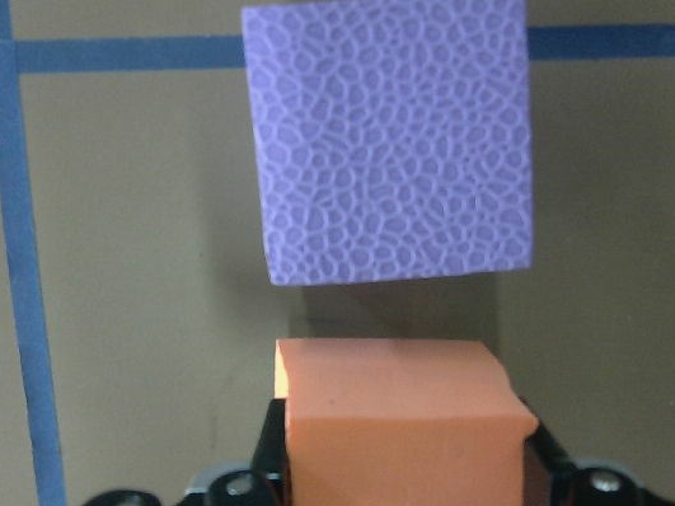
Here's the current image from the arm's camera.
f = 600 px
1. How far is the purple block from where the fingertips are?
Roughly 3.3 in.
